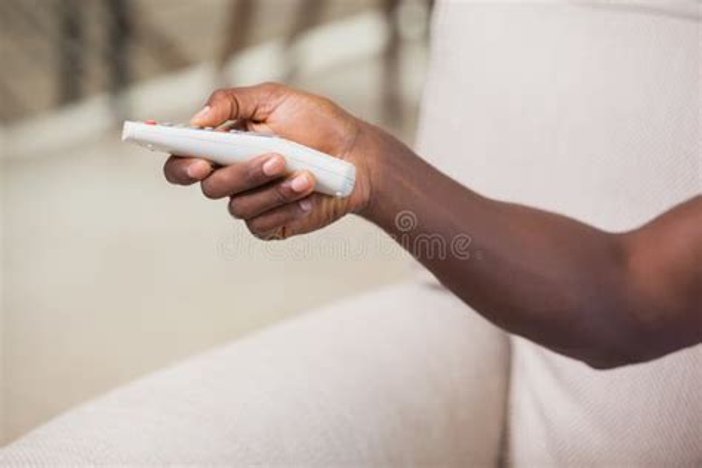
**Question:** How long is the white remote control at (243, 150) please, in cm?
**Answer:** 16 centimetres

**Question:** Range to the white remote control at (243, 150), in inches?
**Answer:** 44 inches

